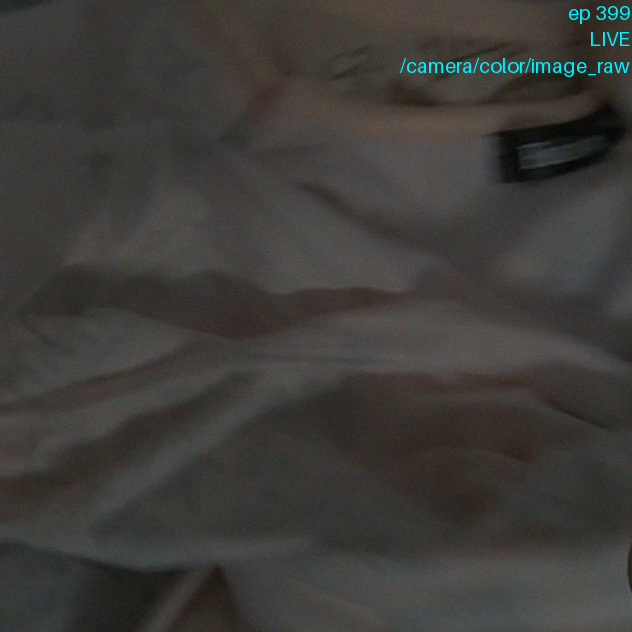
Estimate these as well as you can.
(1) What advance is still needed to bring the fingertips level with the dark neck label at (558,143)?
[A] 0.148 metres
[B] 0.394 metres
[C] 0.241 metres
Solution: A
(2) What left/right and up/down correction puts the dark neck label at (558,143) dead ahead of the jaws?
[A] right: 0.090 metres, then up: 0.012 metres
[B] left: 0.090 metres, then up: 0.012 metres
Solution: A
